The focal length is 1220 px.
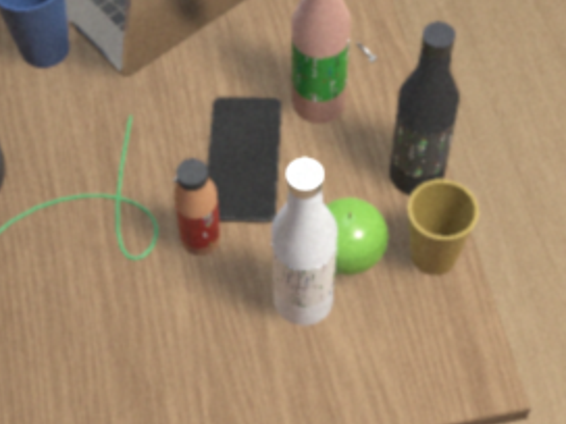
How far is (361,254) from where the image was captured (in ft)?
3.950

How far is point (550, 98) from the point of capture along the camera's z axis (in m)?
2.316

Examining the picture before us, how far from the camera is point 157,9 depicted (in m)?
1.289

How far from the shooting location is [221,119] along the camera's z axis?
1350mm

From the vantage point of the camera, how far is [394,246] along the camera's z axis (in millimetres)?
1273

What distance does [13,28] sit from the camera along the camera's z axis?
1.334 m

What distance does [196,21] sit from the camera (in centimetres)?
139.7
